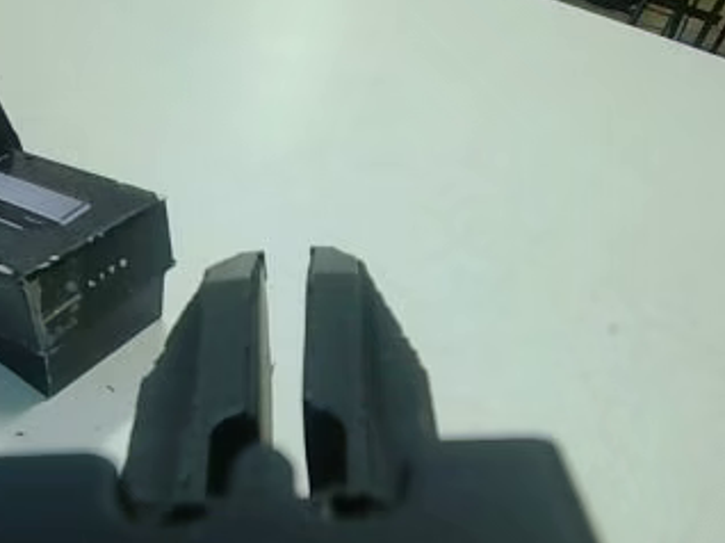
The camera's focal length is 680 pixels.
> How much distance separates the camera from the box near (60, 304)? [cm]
17.7
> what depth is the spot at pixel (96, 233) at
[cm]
18.2
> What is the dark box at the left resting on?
a white surface
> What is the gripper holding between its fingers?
nothing
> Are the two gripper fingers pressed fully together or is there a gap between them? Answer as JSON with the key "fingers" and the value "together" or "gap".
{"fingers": "gap"}
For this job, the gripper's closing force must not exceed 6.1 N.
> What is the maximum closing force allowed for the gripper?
6.1 N
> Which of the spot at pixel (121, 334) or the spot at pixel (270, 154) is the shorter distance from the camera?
spot at pixel (121, 334)
